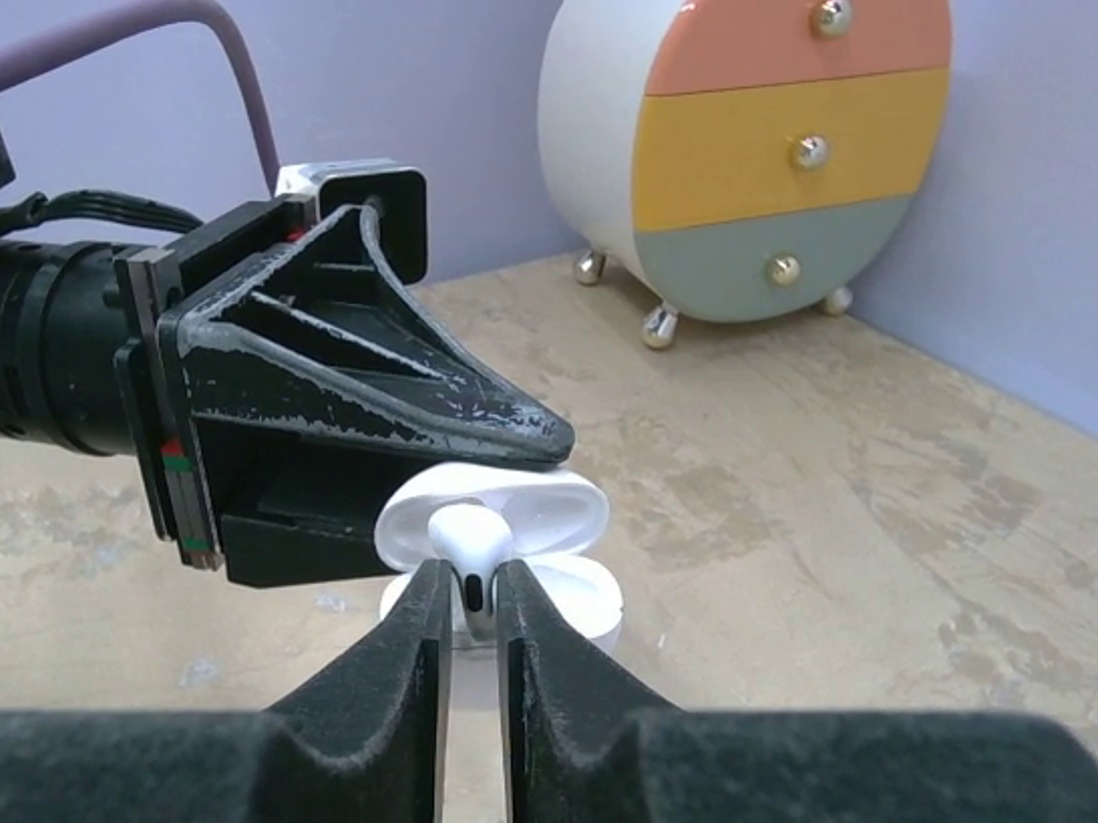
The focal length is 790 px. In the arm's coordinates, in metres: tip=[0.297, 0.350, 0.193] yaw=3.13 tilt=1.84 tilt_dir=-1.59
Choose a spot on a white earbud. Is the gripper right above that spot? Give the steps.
White earbud: pixel (473, 540)
Going straight down, the gripper lands at: (473, 575)
Gap right in the image ≈ 0.000 m
Gap up in the image ≈ 0.002 m
Image right, in the arm's axes = (cos(yaw), sin(yaw)) = (cos(3.13), sin(3.13)) = (-1.000, 0.012)
Image up, in the arm's axes = (-sin(yaw), cos(yaw)) = (-0.012, -1.000)
Move = gap right × image right + gap up × image up = 0.000 × (-1.000, 0.012) + 0.002 × (-0.012, -1.000) = (0.000, -0.002) m
New position = tip + move = (0.297, 0.350) + (0.000, -0.002) = (0.297, 0.348) m
Distance to move = √(0.000² + (-0.002)²) = 0.002 m
Lined up (within 0.02 m)? 0.002 < 0.02, so yes
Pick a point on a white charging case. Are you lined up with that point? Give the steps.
White charging case: pixel (554, 510)
Going straight down, the gripper lands at: (473, 575)
Gap right in the image ≈ 0.016 m
Gap up in the image ≈ 0.016 m
Image right, in the arm's axes = (cos(yaw), sin(yaw)) = (cos(3.13), sin(3.13)) = (-1.000, 0.012)
Image up, in the arm's axes = (-sin(yaw), cos(yaw)) = (-0.012, -1.000)
Move = gap right × image right + gap up × image up = 0.016 × (-1.000, 0.012) + 0.016 × (-0.012, -1.000) = (-0.016, -0.016) m
New position = tip + move = (0.297, 0.350) + (-0.016, -0.016) = (0.281, 0.334) m
Distance to move = √((-0.016)² + (-0.016)²) = 0.023 m
Lined up (within 0.02 m)? 0.023 ≥ 0.02, so no
